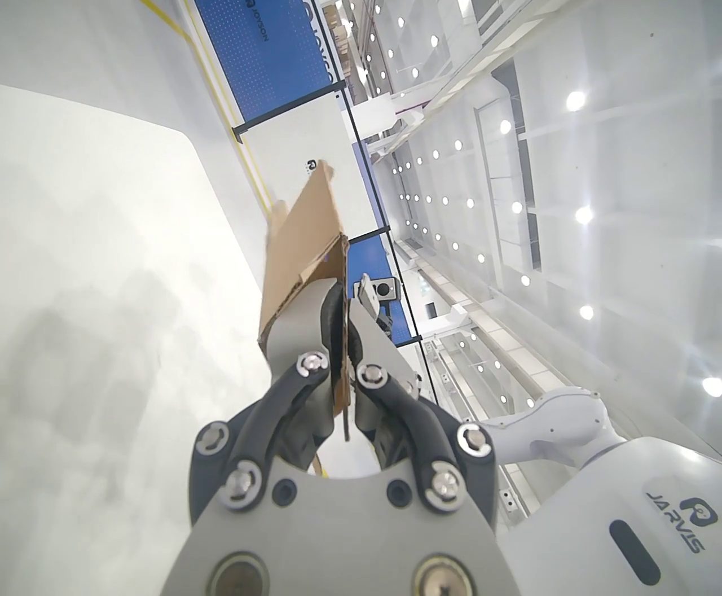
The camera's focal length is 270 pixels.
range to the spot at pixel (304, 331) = 10.0 centimetres
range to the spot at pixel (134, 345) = 27.7 centimetres
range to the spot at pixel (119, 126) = 33.3 centimetres
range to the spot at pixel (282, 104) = 256.8 centimetres
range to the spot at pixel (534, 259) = 474.0 centimetres
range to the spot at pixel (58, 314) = 21.1 centimetres
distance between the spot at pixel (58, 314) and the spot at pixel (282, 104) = 308.1 centimetres
